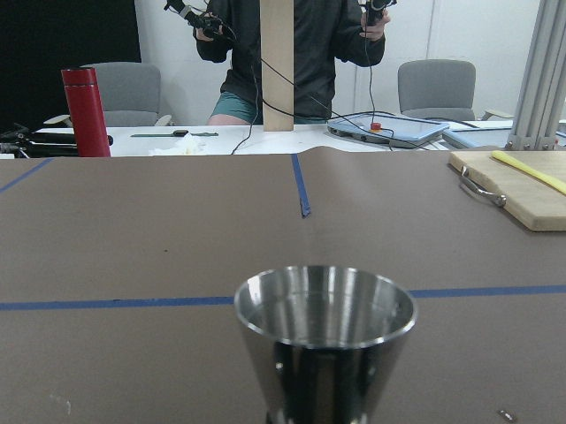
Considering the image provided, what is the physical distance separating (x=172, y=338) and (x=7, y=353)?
111 mm

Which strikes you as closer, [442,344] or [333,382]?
[333,382]

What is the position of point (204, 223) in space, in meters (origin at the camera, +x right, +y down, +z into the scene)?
(-0.088, 0.011, 0.457)

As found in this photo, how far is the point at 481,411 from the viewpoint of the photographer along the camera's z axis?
23.3 cm

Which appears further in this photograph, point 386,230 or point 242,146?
point 242,146

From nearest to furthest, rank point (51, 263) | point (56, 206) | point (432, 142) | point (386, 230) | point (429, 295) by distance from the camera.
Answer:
point (429, 295), point (51, 263), point (386, 230), point (56, 206), point (432, 142)

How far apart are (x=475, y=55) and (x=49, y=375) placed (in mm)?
2797

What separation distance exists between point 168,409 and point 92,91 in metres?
0.770

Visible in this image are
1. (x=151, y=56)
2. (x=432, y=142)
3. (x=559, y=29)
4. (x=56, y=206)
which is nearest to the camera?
(x=56, y=206)

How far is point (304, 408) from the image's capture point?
18.5 centimetres

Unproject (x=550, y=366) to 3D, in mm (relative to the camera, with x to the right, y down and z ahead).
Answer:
(172, 98, 263)

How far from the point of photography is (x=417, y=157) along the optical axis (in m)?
0.669

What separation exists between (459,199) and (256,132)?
86.0 centimetres

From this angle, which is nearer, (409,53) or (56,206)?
(56,206)

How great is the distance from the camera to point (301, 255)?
39.3 centimetres

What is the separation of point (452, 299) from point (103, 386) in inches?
10.22

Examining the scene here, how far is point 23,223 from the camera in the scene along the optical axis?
0.462m

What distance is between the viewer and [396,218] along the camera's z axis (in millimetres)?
464

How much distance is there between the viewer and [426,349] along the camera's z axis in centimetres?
27.8

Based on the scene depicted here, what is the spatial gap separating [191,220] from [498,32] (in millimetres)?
2646

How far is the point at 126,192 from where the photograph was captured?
54.6cm

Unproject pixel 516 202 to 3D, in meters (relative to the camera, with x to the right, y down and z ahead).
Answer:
(0.259, -0.013, 0.455)

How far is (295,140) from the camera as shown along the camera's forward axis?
117.3 cm
